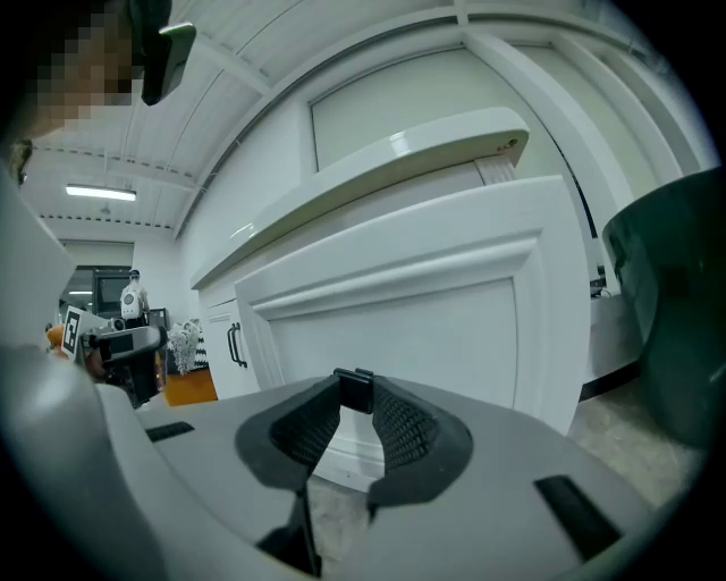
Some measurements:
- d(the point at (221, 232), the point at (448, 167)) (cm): 202.9
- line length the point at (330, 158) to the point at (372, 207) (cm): 118.9
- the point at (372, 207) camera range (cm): 23.1
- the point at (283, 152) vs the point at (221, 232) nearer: point at (283, 152)
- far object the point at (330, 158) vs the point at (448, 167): point at (330, 158)
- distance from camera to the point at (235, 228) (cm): 127.1
